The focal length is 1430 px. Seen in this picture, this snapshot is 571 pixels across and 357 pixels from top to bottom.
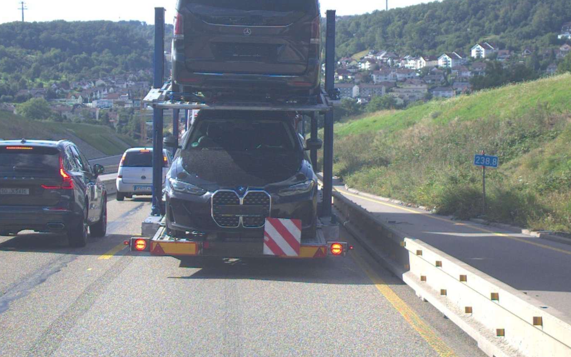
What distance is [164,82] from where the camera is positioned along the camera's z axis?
64.4 feet

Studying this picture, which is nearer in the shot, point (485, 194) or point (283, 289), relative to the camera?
point (283, 289)

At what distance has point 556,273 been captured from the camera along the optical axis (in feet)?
59.0

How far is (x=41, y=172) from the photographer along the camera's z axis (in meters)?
20.3

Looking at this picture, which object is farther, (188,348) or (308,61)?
(308,61)

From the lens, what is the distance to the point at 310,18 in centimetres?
1677

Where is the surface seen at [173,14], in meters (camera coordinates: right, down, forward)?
(-1.55, -2.27, 19.80)

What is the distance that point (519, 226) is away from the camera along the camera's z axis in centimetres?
2797

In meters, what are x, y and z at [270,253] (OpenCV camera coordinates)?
(-0.17, 0.85, 16.37)

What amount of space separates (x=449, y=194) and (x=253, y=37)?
20.5 m

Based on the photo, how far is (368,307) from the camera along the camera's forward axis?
13.8 m

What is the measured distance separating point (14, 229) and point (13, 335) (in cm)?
906

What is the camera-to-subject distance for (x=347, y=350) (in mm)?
10813

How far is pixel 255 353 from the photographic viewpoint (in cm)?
1064

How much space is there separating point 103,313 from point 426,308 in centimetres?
309

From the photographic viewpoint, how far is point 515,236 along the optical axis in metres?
25.7

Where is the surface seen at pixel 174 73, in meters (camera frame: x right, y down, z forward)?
(-1.55, -1.45, 19.83)

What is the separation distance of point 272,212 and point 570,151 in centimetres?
2857

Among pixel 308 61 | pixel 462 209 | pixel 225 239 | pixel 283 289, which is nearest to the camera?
pixel 283 289

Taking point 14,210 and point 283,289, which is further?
point 14,210

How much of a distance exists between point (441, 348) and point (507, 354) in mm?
997

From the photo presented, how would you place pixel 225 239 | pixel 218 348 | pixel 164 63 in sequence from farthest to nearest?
pixel 164 63 > pixel 225 239 > pixel 218 348

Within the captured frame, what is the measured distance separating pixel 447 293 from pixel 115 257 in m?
6.90
